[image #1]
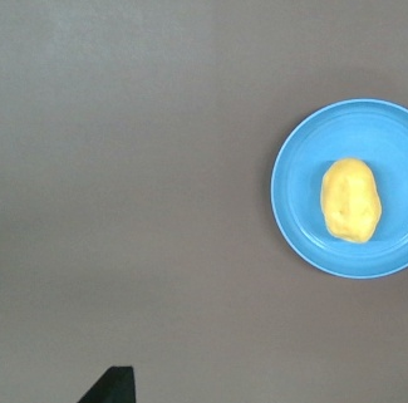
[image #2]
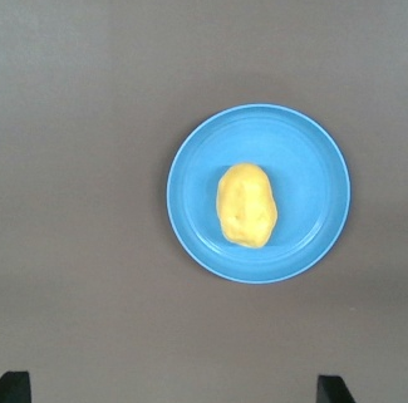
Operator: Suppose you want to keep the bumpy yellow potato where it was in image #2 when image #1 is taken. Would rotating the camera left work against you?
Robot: Yes
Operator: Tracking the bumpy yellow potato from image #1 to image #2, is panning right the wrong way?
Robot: Yes
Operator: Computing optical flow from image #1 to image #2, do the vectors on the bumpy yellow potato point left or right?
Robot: Left
